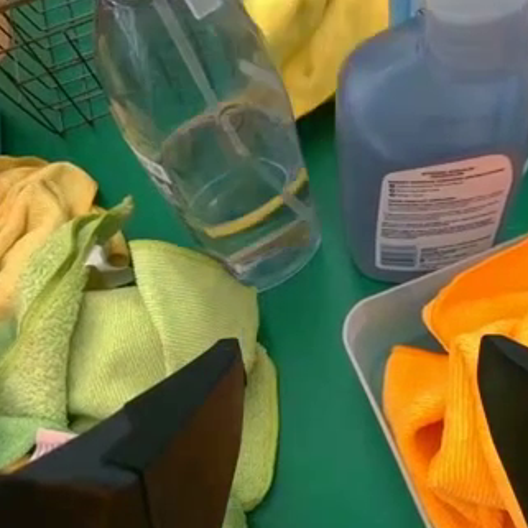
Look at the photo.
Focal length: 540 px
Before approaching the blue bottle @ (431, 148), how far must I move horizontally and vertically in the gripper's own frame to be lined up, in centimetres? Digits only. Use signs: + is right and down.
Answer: (4.4, -2.6)
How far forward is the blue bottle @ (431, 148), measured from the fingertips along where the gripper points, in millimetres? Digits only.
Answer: 141
